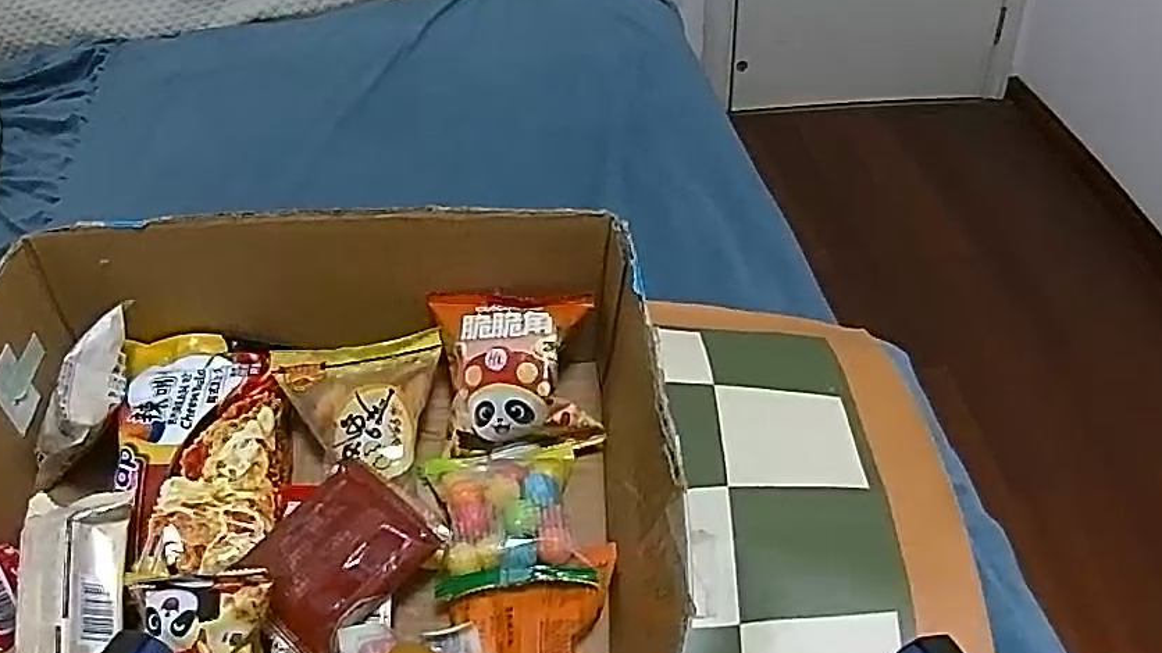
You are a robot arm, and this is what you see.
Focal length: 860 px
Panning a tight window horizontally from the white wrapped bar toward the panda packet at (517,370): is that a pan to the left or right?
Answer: Right
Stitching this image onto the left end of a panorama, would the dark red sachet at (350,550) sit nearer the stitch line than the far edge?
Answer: No
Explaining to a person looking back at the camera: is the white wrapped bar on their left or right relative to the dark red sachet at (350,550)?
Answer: Right
